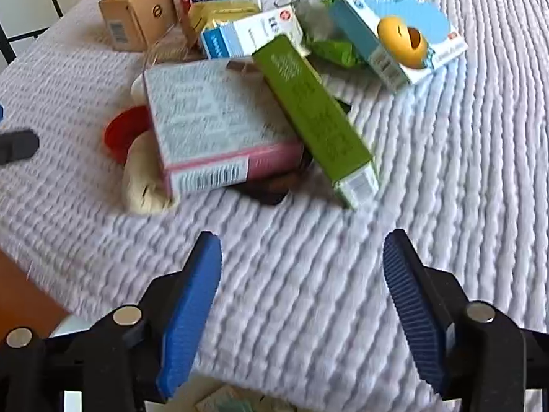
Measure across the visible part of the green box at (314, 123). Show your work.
Real size ≈ 2.4 cm
Opposite edges: (299, 134), (339, 107)
Size in the image = √((339 - 299)² + (134 - 107)²) = 48 px
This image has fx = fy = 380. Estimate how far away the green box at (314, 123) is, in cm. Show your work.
Depth = focal length · real size / size in the image = 380 · 2.4 / 48 = 19.0 cm
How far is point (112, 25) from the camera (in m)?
0.318
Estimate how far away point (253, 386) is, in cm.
16.4
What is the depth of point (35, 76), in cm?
33.6
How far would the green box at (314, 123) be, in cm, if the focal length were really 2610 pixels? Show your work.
Depth = focal length · real size / size in the image = 2610 · 2.4 / 48 = 130.5 cm
